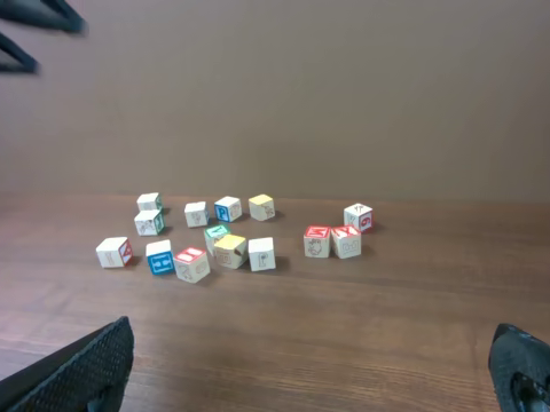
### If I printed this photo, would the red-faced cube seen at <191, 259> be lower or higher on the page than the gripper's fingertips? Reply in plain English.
The red-faced cube seen at <191, 259> is higher in the photo.

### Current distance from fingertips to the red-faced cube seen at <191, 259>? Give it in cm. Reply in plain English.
The distance separating the red-faced cube seen at <191, 259> from the fingertips is 37.4 centimetres.

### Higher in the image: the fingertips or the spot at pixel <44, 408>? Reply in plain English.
The fingertips are higher in the image.

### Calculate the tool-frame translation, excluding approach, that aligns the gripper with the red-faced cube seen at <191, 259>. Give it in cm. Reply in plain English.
To center the red-faced cube seen at <191, 259> on the tool axis, the gripper moves 14.4 centimetres left and 17.0 centimetres down.

